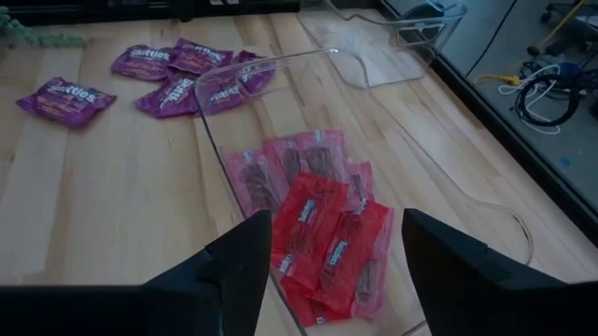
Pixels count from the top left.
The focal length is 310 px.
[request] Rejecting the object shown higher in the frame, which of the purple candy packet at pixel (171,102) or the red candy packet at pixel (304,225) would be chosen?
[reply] the red candy packet
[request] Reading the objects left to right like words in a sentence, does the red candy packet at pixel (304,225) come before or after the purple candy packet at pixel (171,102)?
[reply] after
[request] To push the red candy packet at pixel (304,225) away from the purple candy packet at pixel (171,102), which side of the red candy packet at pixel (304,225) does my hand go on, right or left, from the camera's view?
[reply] left
